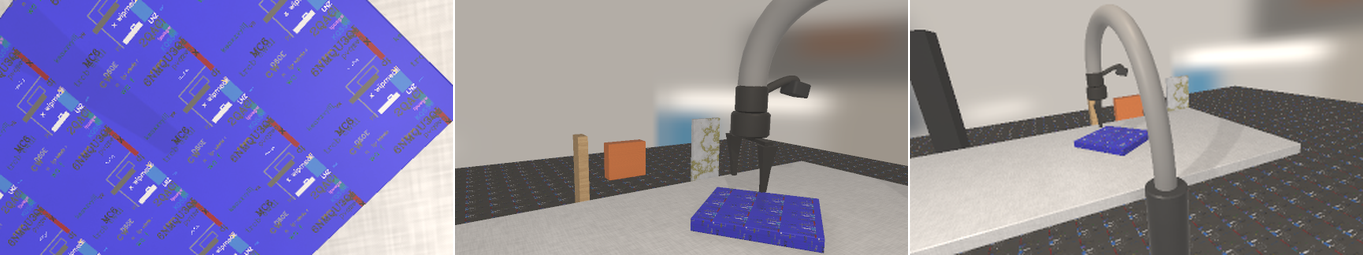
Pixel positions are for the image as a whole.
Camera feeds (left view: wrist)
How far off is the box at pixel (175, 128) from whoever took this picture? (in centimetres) 20.1 cm.
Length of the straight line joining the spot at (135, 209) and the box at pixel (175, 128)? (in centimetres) Roughly 4.4 cm in a straight line.
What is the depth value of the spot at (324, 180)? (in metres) Around 0.208 m.
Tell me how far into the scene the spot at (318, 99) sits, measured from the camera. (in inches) The spot at (318, 99) sits about 7.9 in away.
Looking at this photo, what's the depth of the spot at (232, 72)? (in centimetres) Depth: 19.7 cm.
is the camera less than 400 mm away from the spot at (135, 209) Yep.
